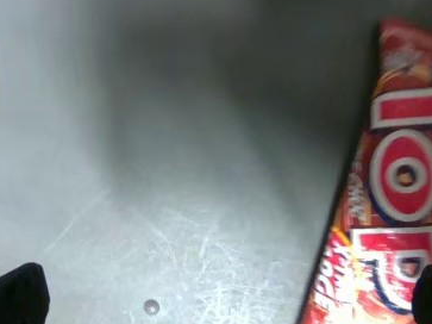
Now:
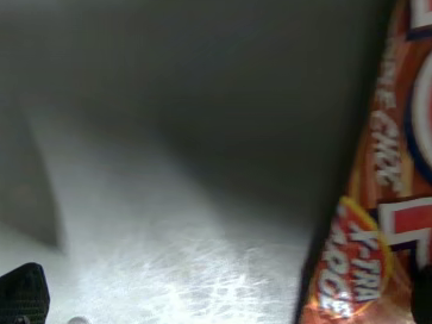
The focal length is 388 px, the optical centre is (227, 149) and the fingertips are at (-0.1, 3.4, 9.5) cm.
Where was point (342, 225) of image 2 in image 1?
[329, 243]
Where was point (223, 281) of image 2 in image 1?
[253, 283]
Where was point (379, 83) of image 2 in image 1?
[354, 158]
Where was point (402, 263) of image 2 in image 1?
[368, 273]
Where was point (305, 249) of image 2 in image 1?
[310, 265]
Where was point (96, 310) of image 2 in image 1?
[165, 295]
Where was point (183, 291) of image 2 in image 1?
[225, 288]
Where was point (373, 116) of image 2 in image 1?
[349, 176]
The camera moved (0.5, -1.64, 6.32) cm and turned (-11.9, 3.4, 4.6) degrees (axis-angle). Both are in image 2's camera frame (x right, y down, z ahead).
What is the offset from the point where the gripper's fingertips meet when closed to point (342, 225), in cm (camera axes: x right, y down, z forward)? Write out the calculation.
In image 1: (329, 243)
Lens distortion: small
Without the rotation = (329, 243) rotated by (11.9, -3.4, -4.6) degrees = (306, 153)
Shift in y = 153 − 225 = -72 px
Pixels from centre = 153 − 149 = 4 px
Depth = (focal length × move down − pixels from centre × move ahead) / shift = (388 × (-1.64) − 4 × 6.32) / (-72) = (-636.32 − 25.28) / (-72) = -661.6 / (-72) = 9.2 cm
Right of the camera = (x − centre x) × depth / focal length = (342 − 227) × 9.2 / 388 = 2.7 cm
Down from the camera = (y − centre y) × depth / focal length = (225 − 149) × 9.2 / 388 = 1.8 cm
From the fingertips = (right, down, depth) − fingertips = (2.7, 1.8, 9.2) − (-0.1, 3.4, 9.5) = (2.8, -1.6, -0.3) cm
Between the fingers? maybe
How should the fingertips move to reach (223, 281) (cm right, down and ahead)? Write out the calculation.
In image 1: (253, 283)
Lens distortion: small
Without the rotation = (253, 283) rotated by (11.9, -3.4, -4.6) degrees = (236, 196)
Shift in y = 196 − 281 = -85 px
Pixels from centre = 196 − 149 = 47 px
Depth = (focal length × move down − pixels from centre × move ahead) / shift = (388 × (-1.64) − 47 × 6.32) / (-85) = (-636.32 − 297.04) / (-85) = -933.36 / (-85) = 11.0 cm
Right of the camera = (x − centre x) × depth / focal length = (223 − 227) × 11.0 / 388 = -0.1 cm
Down from the camera = (y − centre y) × depth / focal length = (281 − 149) × 11.0 / 388 = 3.7 cm
From the fingertips = (right, down, depth) − fingertips = (-0.1, 3.7, 11.0) − (-0.1, 3.4, 9.5) = (0.0, 0.3, 1.5) cm
Between the fingers? maybe
